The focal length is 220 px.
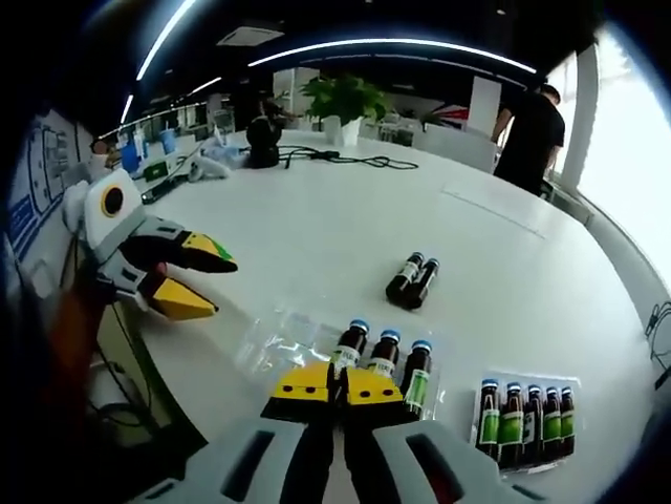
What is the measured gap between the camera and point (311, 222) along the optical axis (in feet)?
0.987

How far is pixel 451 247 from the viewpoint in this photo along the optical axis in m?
0.282

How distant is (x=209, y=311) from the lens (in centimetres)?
12.2

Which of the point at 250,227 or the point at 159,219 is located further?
the point at 250,227

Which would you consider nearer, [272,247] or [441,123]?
[272,247]

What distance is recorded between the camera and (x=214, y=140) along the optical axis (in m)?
0.538

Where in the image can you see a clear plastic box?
(275, 343)

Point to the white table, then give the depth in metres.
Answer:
(315, 221), 0.303 metres

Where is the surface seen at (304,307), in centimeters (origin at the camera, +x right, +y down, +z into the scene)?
(-3.5, 4.3, 18.4)

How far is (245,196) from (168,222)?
0.691 feet

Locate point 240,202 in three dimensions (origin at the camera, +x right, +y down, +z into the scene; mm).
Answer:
(-181, -94, 342)

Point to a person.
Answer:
[529,126]

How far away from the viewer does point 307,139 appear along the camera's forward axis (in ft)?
2.989

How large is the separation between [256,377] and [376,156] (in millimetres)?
714

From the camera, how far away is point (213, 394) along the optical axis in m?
0.110

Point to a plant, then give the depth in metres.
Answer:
[341, 100], 0.659 metres

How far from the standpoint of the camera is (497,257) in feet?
0.892

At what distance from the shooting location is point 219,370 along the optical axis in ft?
0.415

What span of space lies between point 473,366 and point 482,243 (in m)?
0.222

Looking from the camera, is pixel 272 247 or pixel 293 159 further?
pixel 293 159

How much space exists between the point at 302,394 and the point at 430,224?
0.313 m
